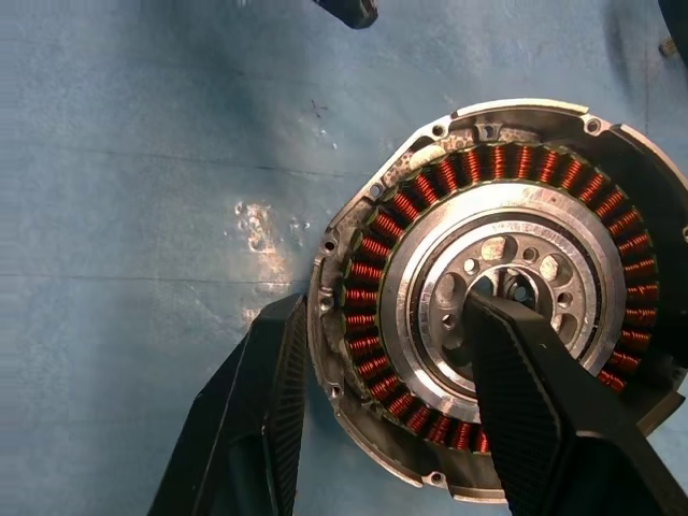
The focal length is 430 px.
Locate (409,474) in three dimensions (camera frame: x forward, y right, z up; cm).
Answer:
(9.9, 1.7, -5.0)

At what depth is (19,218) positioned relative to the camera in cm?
11.7

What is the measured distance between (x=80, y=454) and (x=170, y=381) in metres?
0.031

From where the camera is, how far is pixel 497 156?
103mm

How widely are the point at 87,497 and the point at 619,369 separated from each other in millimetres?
148

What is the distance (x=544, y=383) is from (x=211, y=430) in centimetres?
5.0

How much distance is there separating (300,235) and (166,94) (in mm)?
61

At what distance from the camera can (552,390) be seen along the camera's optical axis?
63mm

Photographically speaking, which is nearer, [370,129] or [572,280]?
[572,280]

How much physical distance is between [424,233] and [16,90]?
0.402 feet

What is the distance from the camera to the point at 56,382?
0.117 metres

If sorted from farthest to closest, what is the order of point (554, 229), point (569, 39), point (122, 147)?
point (569, 39), point (122, 147), point (554, 229)

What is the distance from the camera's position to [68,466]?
4.58 inches

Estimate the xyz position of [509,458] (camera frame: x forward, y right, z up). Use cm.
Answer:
(7.4, 3.0, -3.5)

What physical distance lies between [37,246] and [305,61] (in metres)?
0.101

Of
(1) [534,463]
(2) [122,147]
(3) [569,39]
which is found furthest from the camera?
(3) [569,39]

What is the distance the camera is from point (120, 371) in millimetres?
119

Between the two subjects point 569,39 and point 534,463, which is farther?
point 569,39

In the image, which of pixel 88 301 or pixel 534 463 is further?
pixel 88 301

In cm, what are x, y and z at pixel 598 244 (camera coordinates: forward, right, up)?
(10.6, 6.6, 0.4)

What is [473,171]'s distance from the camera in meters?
0.104

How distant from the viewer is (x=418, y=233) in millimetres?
104

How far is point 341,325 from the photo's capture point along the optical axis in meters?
0.109
